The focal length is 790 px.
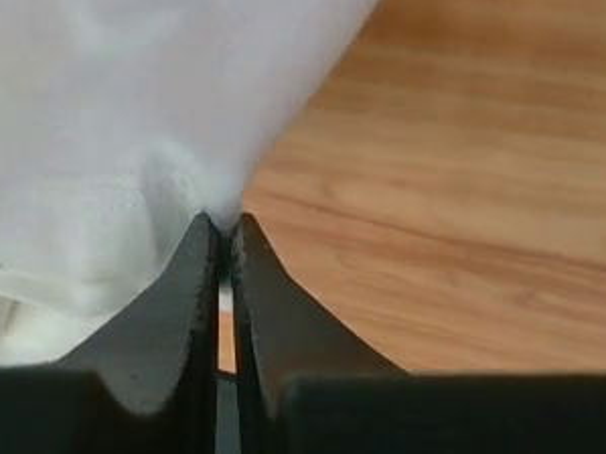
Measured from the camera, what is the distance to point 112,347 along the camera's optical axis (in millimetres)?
88

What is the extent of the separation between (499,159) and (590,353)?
0.06m

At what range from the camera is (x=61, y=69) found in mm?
178

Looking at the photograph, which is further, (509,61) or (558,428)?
(509,61)

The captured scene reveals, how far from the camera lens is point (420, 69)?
0.20 metres

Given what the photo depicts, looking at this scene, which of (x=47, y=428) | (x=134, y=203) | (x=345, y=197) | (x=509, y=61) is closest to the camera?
(x=47, y=428)

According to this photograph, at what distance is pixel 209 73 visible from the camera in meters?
0.17

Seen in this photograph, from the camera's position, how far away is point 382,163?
8.38 inches

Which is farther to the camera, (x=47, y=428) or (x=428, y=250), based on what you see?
(x=428, y=250)

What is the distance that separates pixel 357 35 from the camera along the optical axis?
19.7 centimetres

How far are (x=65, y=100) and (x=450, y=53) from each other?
3.69 inches

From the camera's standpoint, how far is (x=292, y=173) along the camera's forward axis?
8.73 inches

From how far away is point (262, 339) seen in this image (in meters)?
0.09

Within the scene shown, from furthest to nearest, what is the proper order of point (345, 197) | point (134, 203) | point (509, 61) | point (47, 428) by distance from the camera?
1. point (345, 197)
2. point (509, 61)
3. point (134, 203)
4. point (47, 428)

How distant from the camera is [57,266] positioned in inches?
6.34

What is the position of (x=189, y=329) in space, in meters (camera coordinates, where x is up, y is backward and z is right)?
(-0.012, -0.094, -0.014)

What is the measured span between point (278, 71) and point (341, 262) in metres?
0.08

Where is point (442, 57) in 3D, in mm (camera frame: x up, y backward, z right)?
(42, -195, 34)

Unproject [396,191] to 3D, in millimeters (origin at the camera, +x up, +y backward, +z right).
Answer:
(10, -216, 25)

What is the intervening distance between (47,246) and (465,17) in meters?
0.11

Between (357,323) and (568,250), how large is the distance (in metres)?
0.06

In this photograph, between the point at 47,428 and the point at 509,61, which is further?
the point at 509,61
